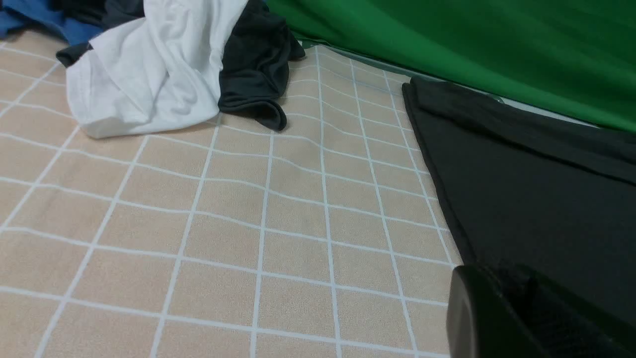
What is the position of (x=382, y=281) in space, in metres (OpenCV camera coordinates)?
(0.042, 0.066, 0.303)

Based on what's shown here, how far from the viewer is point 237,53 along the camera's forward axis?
0.449 meters

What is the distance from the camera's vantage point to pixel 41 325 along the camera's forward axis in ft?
0.702

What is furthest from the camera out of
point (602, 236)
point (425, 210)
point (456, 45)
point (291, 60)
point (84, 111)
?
point (456, 45)

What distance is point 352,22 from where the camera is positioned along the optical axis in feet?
1.961

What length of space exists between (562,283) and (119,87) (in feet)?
1.273

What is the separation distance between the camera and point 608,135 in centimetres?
66.7

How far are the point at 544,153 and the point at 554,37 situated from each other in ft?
0.644

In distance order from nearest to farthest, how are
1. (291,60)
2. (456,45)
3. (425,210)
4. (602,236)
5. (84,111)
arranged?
(84,111) → (425,210) → (602,236) → (291,60) → (456,45)

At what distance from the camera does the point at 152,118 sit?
1.180 feet

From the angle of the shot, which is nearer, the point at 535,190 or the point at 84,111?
the point at 84,111

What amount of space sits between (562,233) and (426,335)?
216mm

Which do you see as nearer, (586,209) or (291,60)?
(586,209)

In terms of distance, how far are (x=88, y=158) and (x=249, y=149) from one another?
12.0 cm

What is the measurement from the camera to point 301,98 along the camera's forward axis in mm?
468

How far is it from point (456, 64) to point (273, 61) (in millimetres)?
290

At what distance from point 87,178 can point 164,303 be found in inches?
4.37

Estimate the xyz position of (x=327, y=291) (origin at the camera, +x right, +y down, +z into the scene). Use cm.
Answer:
(0.5, 6.7, 28.2)

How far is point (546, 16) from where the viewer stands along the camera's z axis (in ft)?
2.001

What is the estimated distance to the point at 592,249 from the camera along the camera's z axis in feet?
1.353

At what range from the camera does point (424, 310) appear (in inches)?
11.58

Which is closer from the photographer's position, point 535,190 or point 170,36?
point 170,36

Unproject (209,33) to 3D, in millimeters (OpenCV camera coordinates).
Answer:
(-104, -143, 427)
